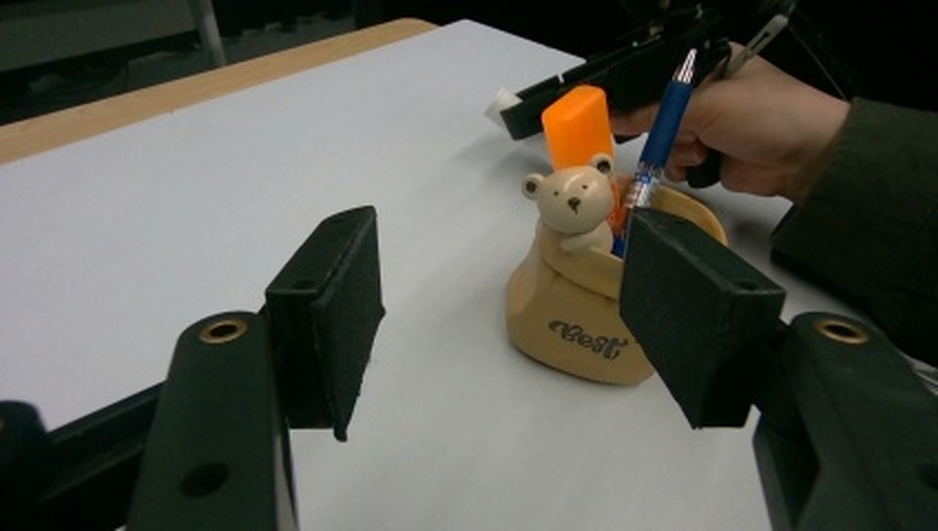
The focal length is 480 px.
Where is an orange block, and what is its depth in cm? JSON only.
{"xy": [574, 118], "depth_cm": 18.1}
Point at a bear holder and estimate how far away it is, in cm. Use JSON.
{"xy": [567, 328], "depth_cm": 21.1}
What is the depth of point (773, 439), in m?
0.072
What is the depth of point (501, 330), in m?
0.251
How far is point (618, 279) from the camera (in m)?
0.187
